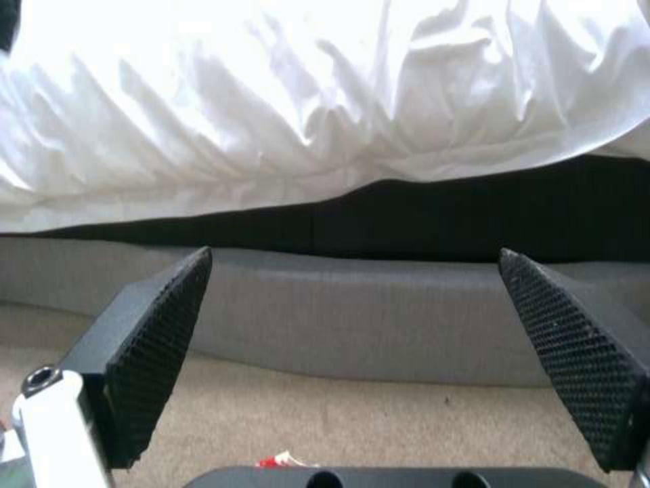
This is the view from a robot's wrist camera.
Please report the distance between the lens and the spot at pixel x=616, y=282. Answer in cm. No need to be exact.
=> 42 centimeters
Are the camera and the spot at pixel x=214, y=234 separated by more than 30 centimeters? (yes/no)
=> yes
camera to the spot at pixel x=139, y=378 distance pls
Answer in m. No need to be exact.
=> 0.08 meters
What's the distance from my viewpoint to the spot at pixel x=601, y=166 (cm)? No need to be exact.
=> 39 centimeters
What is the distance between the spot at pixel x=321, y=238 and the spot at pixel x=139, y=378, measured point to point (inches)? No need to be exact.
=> 17 inches
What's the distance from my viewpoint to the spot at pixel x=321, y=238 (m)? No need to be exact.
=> 0.51 meters
